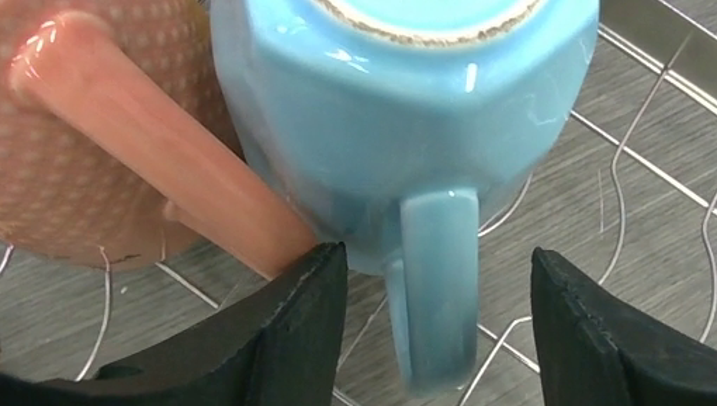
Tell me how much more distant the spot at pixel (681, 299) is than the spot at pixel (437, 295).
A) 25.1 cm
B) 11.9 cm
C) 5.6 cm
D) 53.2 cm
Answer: B
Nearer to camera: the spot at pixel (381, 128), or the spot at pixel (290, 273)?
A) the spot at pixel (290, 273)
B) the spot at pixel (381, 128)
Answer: B
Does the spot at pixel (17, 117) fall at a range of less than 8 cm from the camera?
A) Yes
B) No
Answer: B
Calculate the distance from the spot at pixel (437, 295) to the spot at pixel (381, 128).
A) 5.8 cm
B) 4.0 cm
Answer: B
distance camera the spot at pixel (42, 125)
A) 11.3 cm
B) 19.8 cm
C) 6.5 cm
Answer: A
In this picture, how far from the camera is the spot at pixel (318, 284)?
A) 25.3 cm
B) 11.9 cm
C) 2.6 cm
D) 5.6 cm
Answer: B
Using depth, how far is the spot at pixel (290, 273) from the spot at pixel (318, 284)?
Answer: 1.0 cm
